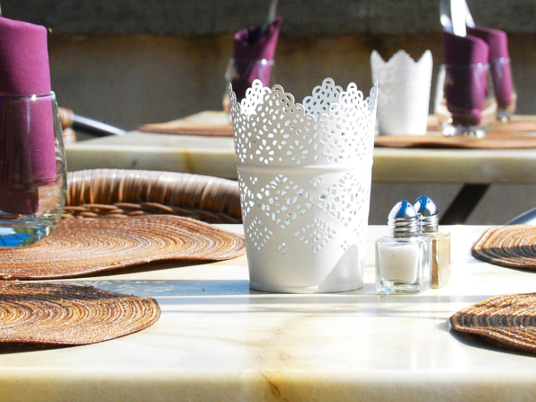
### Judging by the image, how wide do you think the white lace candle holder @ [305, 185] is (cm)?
8

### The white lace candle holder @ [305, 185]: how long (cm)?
13

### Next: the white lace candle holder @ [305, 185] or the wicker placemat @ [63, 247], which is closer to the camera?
white lace candle holder

